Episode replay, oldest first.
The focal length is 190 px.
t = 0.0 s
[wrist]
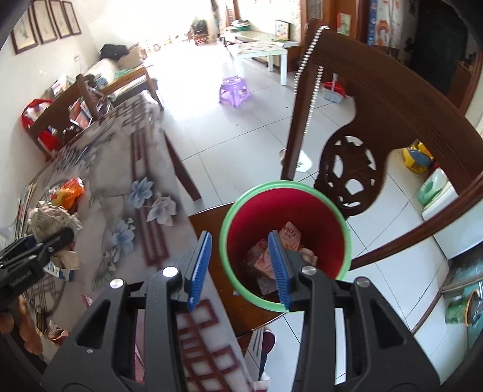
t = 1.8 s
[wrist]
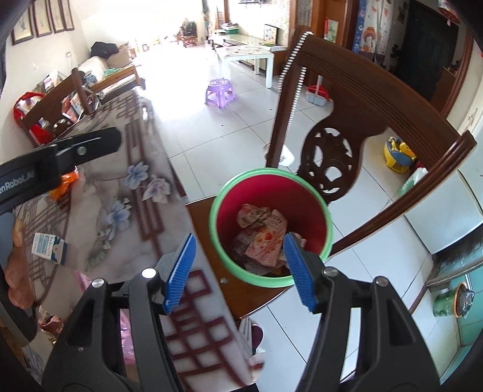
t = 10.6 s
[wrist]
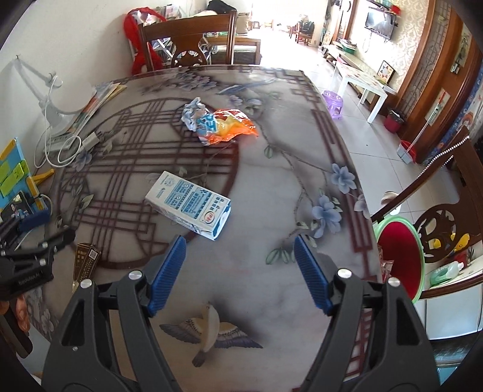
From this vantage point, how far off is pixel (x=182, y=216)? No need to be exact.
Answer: 0.2 metres
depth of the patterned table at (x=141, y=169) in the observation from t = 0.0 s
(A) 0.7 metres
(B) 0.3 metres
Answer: (B) 0.3 metres
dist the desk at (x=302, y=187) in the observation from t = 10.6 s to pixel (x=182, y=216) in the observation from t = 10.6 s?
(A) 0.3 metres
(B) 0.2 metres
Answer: (B) 0.2 metres
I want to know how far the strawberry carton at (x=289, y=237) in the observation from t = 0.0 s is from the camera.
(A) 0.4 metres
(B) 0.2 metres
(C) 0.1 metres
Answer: (A) 0.4 metres
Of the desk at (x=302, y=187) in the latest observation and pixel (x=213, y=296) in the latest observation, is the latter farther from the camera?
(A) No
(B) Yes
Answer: (A) No
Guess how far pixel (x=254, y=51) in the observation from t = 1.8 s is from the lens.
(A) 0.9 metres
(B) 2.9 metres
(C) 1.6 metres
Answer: (C) 1.6 metres
